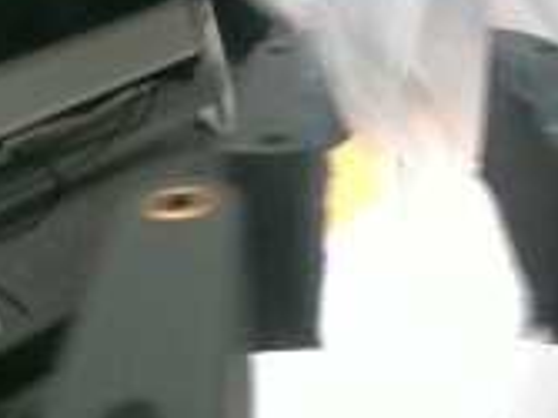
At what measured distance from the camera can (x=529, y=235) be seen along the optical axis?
0.095 metres

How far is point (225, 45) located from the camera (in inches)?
74.46

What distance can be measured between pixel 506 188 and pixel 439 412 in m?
0.264

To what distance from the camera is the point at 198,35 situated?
5.860 feet

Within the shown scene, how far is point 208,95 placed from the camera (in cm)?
208.8

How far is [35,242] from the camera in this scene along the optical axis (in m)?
1.678

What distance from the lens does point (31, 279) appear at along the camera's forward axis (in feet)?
5.186

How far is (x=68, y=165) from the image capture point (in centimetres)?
190.6

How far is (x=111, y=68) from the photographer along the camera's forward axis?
171.1 centimetres

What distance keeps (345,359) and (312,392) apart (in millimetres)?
25

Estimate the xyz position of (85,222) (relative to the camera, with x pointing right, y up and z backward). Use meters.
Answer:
(-0.428, -0.025, -1.708)

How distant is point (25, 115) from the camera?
64.62 inches

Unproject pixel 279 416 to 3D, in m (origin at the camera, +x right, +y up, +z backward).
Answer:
(0.002, -0.099, -0.362)

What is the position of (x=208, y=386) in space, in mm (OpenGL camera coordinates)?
(-5, -13, -58)
